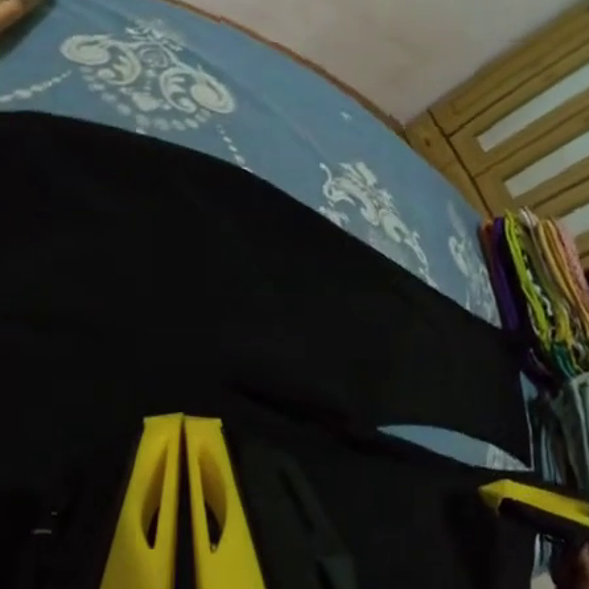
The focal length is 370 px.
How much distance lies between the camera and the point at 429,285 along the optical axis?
0.645 m

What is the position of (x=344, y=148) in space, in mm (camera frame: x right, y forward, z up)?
(99, 690, 267)

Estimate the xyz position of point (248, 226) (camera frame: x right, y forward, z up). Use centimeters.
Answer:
(-4.3, 38.3, 6.9)

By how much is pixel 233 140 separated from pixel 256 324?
11.47 inches

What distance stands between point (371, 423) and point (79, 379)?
0.291 m

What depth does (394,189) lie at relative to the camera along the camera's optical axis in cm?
75.6

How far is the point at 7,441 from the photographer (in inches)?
6.01

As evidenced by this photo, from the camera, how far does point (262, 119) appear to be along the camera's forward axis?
561 millimetres

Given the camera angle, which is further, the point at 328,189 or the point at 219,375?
the point at 328,189

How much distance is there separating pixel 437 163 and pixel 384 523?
103.95 inches

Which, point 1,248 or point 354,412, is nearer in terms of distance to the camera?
point 1,248

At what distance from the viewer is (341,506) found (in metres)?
0.301

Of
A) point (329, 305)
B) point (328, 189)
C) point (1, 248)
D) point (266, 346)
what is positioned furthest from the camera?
point (328, 189)

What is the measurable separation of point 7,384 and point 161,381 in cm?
10.0

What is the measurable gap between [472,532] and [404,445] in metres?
0.211

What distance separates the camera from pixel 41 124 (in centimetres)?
27.3

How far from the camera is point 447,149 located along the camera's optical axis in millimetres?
2495

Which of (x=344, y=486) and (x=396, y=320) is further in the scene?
(x=396, y=320)

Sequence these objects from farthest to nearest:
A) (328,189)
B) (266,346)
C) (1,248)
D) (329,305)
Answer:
(328,189), (329,305), (266,346), (1,248)

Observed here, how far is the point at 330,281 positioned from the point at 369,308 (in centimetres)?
6.8

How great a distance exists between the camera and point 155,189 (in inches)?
12.67

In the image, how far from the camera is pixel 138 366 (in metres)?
0.223

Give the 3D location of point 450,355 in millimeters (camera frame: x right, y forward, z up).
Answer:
(254, 590, -81)
